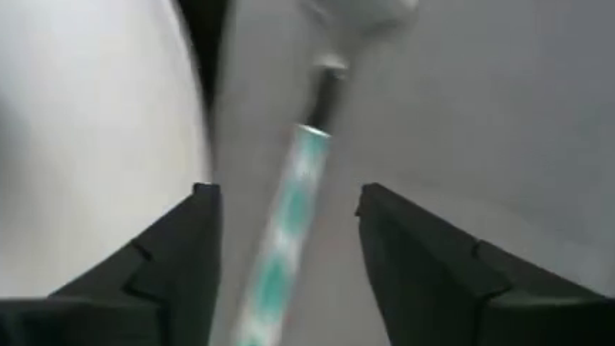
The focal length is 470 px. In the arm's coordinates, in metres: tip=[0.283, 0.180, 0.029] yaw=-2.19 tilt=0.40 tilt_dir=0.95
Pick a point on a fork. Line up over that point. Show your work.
Fork: pixel (295, 187)
Where the gripper would land: (338, 151)
Gap right in the image ≈ -0.013 m
Gap up in the image ≈ -0.014 m
Image right, in the arm's axes = (cos(yaw), sin(yaw)) = (cos(-2.19), sin(-2.19)) = (-0.580, -0.814)
Image up, in the arm's axes = (-sin(yaw), cos(yaw)) = (0.814, -0.580)
Move = gap right × image right + gap up × image up = -0.013 × (-0.580, -0.814) + (-0.014) × (0.814, -0.580) = (-0.004, 0.019) m
Goal = tip + move = (0.283, 0.180) + (-0.004, 0.019) = (0.279, 0.199) m
Length of the move = √((-0.004)² + 0.019²) = 0.019 m
Already lined up (within 0.02 m)? 0.019 < 0.02, so yes
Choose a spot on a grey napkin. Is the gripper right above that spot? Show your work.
Grey napkin: pixel (514, 90)
Where the gripper would land: (338, 151)
Gap right in the image ≈ 0.043 m
Gap up in the image ≈ 0.024 m
Image right, in the arm's axes = (cos(yaw), sin(yaw)) = (cos(-2.19), sin(-2.19)) = (-0.580, -0.814)
Image up, in the arm's axes = (-sin(yaw), cos(yaw)) = (0.814, -0.580)
Move = gap right × image right + gap up × image up = 0.043 × (-0.580, -0.814) + 0.024 × (0.814, -0.580) = (-0.005, -0.049) m
Goal = tip + move = (0.283, 0.180) + (-0.005, -0.049) = (0.278, 0.131) m
Length of the move = √((-0.005)² + (-0.049)²) = 0.049 m
Lined up (within 0.02 m)? 0.049 ≥ 0.02, so no
